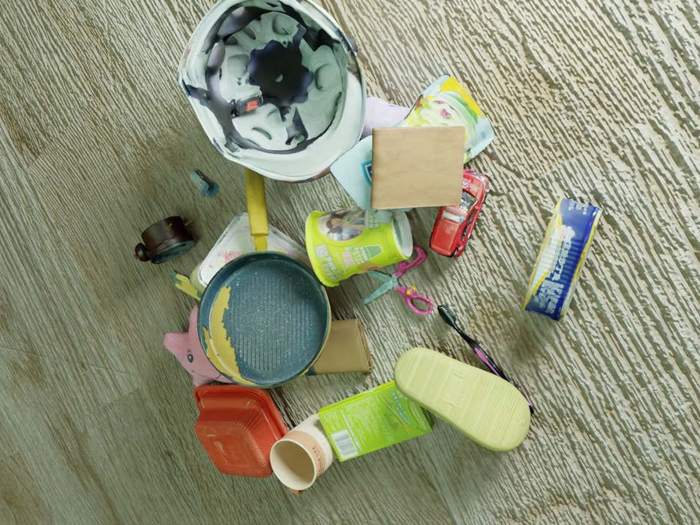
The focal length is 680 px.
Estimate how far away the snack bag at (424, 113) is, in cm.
85.7
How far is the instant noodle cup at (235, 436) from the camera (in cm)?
114.9
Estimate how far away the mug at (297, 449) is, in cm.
108.1
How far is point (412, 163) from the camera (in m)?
0.825
